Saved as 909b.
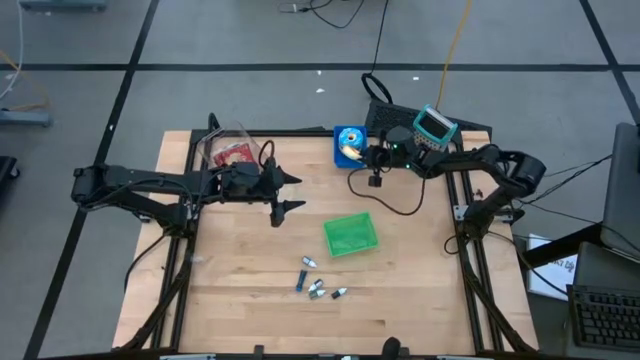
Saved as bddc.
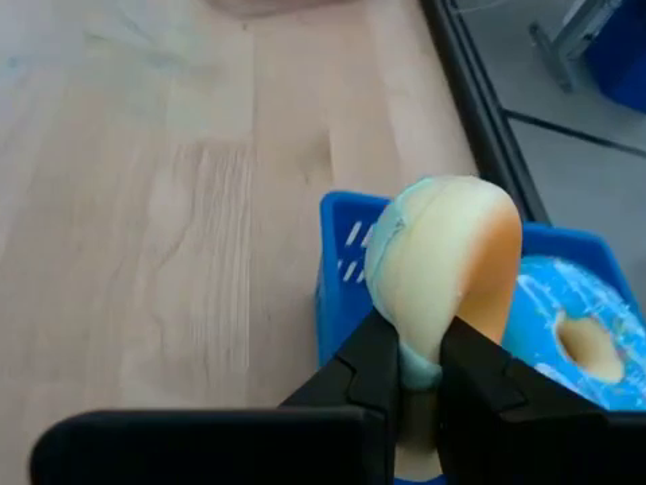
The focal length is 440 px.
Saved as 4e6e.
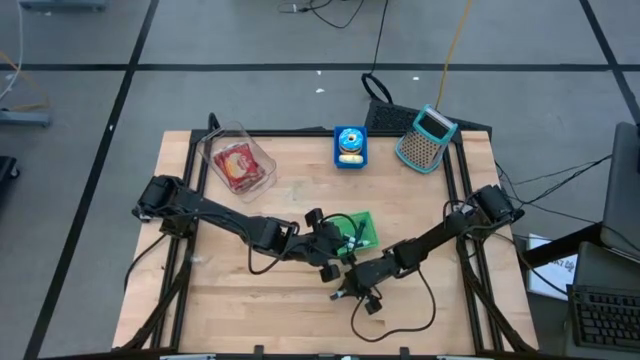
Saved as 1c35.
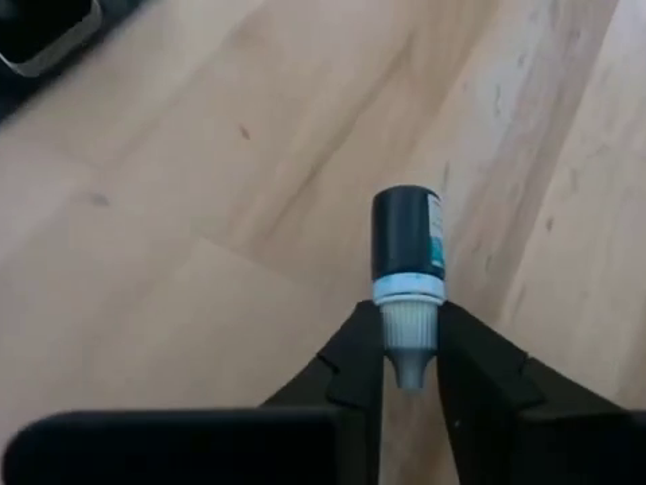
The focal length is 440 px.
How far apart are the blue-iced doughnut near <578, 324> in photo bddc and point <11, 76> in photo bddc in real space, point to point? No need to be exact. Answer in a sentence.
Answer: distance from the blue-iced doughnut near <578, 324> in photo bddc to point <11, 76> in photo bddc is roughly 30 centimetres
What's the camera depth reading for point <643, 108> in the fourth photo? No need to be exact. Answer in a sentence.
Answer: The image puts point <643, 108> in the fourth photo at a depth of 14 centimetres.
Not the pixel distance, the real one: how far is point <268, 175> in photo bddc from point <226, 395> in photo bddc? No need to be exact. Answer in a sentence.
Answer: The Euclidean distance from point <268, 175> in photo bddc to point <226, 395> in photo bddc measures 13 centimetres.
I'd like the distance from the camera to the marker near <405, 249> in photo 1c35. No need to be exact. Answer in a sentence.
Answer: From where the picture was taken, the marker near <405, 249> in photo 1c35 is about 10 centimetres away.
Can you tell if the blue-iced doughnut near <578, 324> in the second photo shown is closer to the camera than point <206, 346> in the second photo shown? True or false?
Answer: True.
